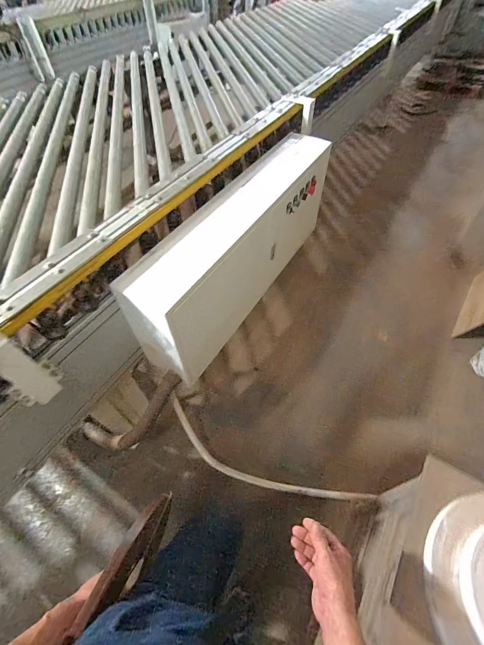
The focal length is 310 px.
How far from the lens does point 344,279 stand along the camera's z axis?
211.2 centimetres

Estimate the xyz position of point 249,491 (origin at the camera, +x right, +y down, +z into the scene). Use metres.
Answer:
(0.035, 0.765, 1.400)

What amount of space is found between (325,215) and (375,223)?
38.2cm

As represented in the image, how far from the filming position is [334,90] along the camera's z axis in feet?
5.75

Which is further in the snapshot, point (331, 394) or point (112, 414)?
point (331, 394)

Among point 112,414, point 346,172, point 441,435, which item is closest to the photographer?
point 112,414

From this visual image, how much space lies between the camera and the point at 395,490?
0.90 meters

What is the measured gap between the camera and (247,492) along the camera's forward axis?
139.9 centimetres

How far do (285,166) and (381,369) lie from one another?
3.743 feet

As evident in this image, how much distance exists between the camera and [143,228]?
96.5 centimetres

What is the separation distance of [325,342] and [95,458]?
1.32 m

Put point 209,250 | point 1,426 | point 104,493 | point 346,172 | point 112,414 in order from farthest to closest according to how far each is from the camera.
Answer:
point 346,172, point 104,493, point 112,414, point 209,250, point 1,426

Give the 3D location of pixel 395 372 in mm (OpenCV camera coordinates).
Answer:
(826, 268, 1669)

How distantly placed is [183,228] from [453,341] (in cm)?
158.9

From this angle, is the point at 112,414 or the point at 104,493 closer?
the point at 112,414

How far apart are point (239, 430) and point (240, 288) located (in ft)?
2.52

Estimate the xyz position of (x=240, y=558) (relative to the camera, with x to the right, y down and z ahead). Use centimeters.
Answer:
(-0.5, 99.0, 129.9)

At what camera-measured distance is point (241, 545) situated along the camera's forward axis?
1323mm

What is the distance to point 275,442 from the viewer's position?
1521mm

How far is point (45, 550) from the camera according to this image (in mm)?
1252

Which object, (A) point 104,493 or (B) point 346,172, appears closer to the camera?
(A) point 104,493

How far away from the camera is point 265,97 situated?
1839mm

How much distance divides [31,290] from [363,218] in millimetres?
2256
